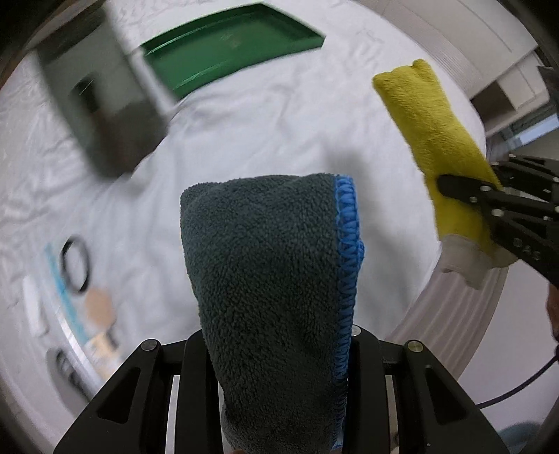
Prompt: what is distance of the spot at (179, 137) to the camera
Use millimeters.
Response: 227 millimeters

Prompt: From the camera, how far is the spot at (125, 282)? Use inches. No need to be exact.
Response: 8 inches

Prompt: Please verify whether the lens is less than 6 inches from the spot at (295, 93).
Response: no

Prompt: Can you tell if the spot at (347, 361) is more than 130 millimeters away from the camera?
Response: no

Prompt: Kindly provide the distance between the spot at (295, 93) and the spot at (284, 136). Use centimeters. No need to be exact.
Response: 8 centimeters

